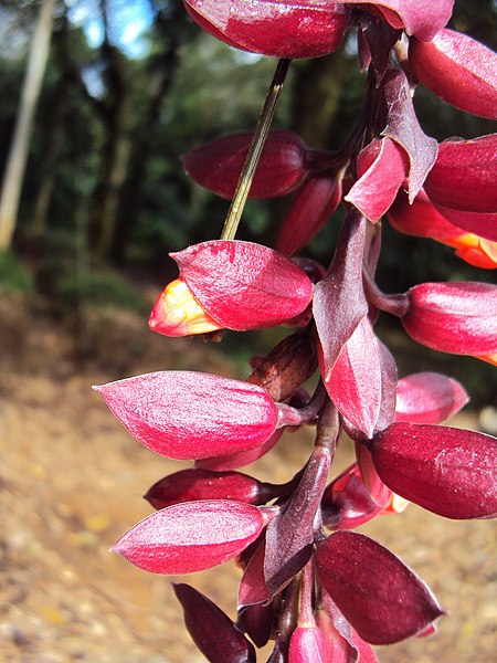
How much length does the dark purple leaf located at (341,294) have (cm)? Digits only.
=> 2.4
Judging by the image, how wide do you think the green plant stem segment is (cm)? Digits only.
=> 0.2
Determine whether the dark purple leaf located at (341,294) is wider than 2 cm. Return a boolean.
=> False
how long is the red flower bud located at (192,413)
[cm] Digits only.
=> 2.4
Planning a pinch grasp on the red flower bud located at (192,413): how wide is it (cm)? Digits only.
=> 1.2
